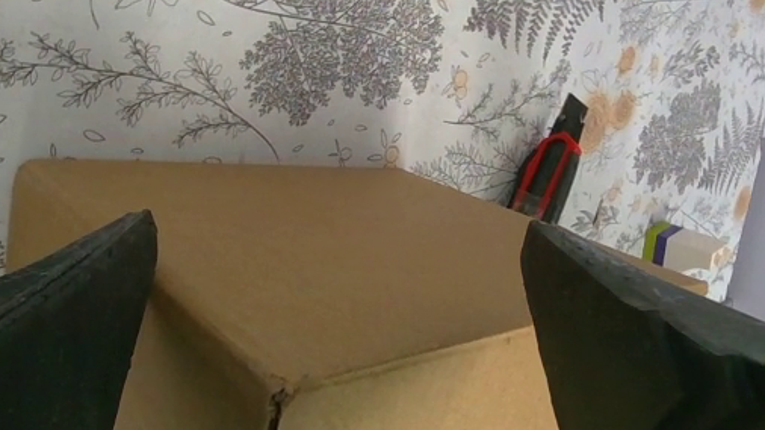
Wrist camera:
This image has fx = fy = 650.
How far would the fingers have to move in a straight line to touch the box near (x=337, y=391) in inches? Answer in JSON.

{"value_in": 1.3}

